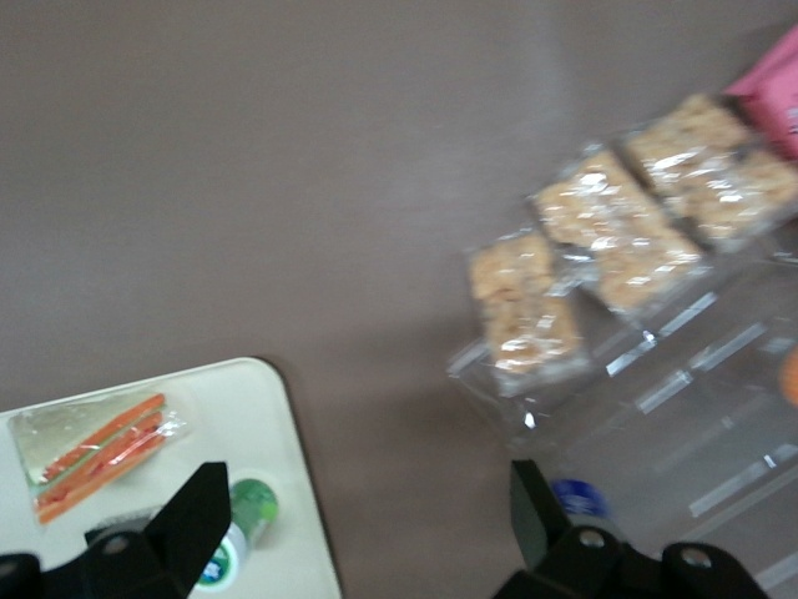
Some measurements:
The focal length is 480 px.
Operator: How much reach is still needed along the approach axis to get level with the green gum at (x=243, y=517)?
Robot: About 22.2 centimetres along the axis.
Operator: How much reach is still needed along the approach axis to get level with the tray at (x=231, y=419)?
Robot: About 27.6 centimetres along the axis.
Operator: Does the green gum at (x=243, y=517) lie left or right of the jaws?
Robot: My answer: left.
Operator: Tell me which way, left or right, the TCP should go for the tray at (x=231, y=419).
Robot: Confirmed: left.
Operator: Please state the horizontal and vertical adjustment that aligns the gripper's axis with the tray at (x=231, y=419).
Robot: Shift 15.1 centimetres left and 9.3 centimetres down.
